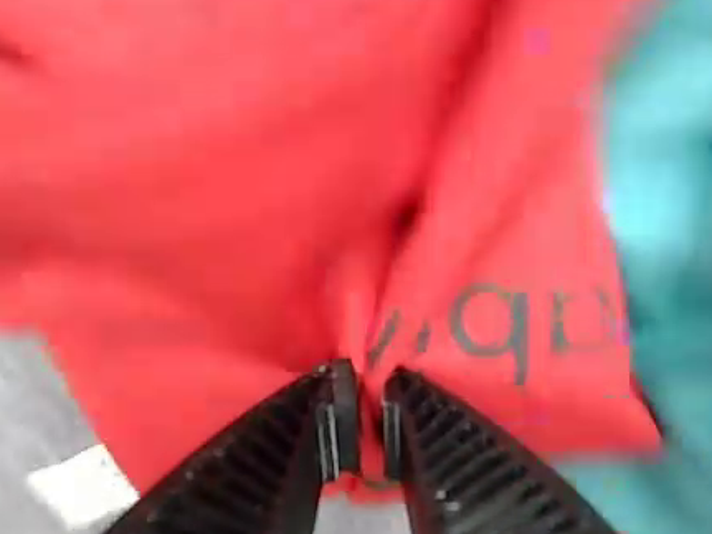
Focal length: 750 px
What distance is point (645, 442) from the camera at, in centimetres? 14.6 cm
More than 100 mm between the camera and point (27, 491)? Yes
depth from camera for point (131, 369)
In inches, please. 6.1 in
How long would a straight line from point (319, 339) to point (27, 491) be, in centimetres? 8.1 cm
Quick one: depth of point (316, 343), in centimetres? 15.5 cm
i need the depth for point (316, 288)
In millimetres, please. 154 mm
